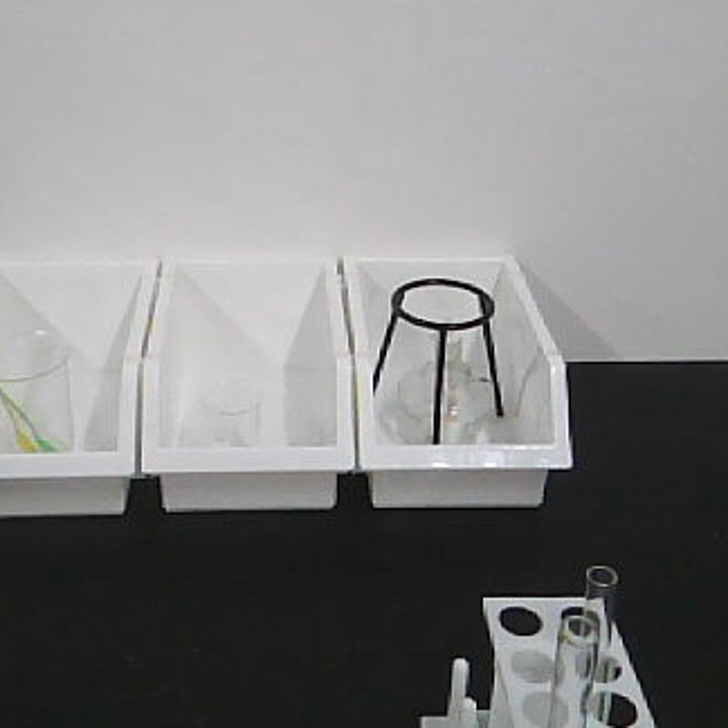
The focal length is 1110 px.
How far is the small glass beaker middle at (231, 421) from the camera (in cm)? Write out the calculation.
Actual span: about 5.2 cm
Edges: (201, 421), (261, 421)
Span in pixels = 261 - 201 = 60 px
Distance = focal length * actual span / span in pixels = 1110 * 5.2 / 60 = 96.2 cm
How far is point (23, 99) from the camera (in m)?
0.909
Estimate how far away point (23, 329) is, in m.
0.981
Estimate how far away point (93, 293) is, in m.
0.971
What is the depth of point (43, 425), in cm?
92.2
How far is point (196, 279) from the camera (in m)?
0.975
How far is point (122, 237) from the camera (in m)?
0.968
